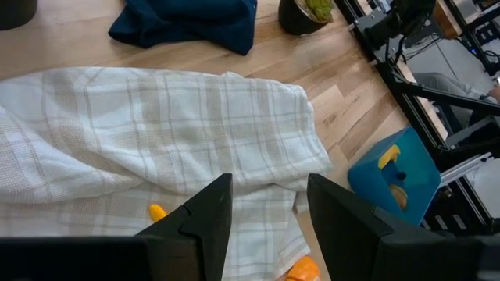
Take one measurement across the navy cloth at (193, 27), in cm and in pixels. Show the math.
Actual size ~ 20.8 cm
Endpoints: (111, 27), (254, 27)
Size in pixels = 254 - 111 = 143 px
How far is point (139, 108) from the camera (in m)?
0.265
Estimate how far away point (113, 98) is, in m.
0.255
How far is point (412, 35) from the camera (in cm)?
58.6
